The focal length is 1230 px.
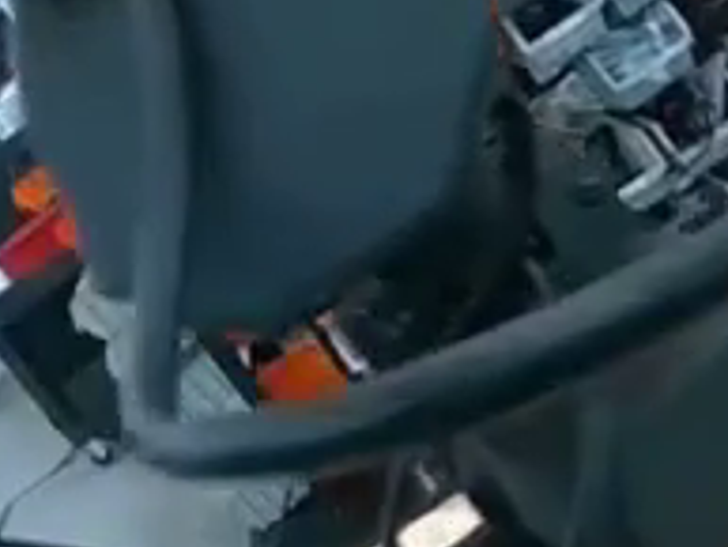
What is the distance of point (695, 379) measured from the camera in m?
0.182

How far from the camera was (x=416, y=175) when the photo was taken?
0.528 ft

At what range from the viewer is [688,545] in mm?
184

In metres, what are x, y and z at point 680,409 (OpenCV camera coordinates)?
(0.044, 0.020, 0.182)

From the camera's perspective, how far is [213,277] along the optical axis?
0.536 ft

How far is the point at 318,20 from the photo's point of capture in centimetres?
16.3

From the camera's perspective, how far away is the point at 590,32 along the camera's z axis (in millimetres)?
2169

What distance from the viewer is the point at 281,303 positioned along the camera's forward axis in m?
0.162

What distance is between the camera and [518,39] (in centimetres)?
218.4

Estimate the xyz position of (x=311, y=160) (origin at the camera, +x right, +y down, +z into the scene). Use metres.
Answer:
(-0.008, -0.014, 0.163)

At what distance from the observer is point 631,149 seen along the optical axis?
224.8 cm
